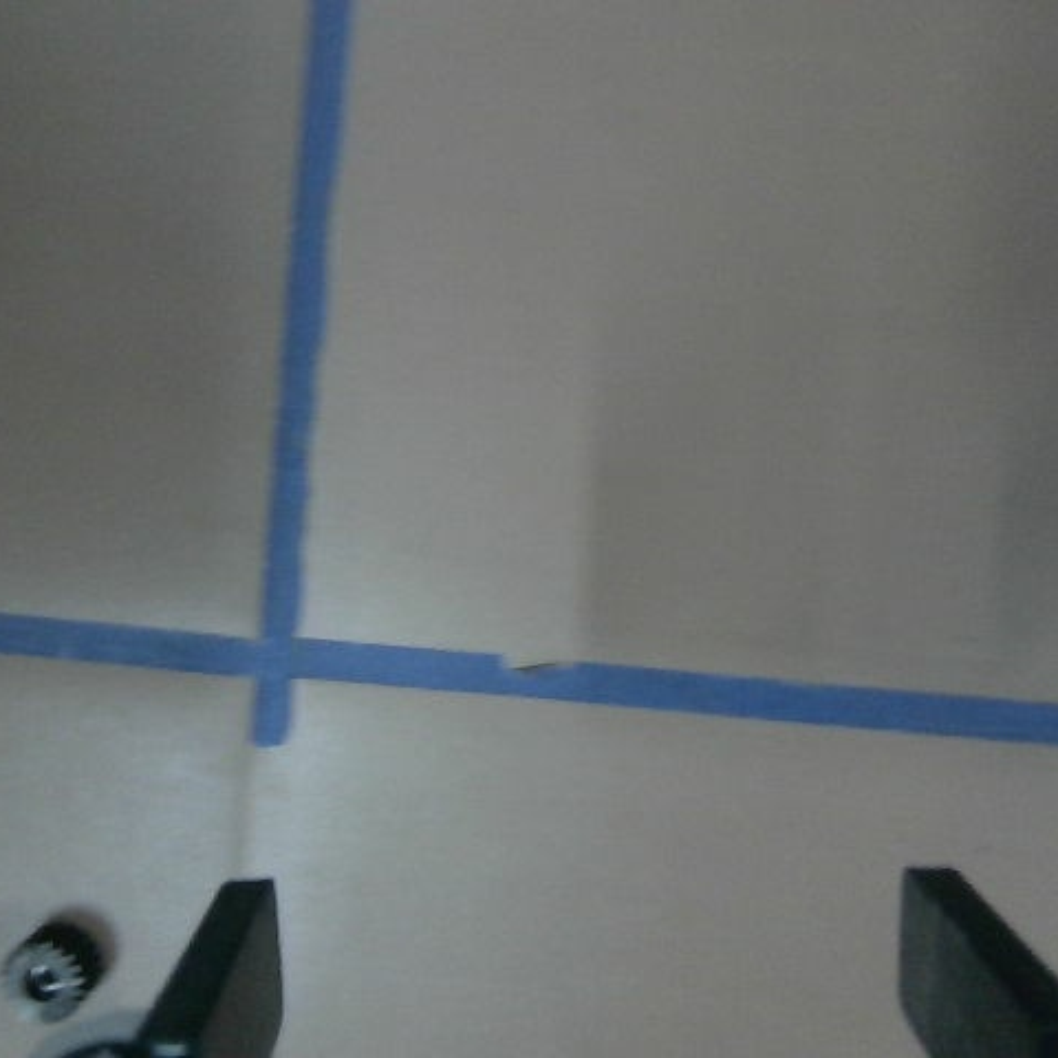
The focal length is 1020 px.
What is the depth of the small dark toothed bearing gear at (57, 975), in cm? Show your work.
Real size ≈ 2.1 cm
Opposite edges: (24, 942), (81, 999)
Size in pixels = √((81 - 24)² + (999 - 942)²) = 81 px
Depth = focal length × real size / size in pixels = 1020 × 2.1 / 81 = 26.4 cm
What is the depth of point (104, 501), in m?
0.252
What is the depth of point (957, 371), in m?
0.239
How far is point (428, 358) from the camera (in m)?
0.245
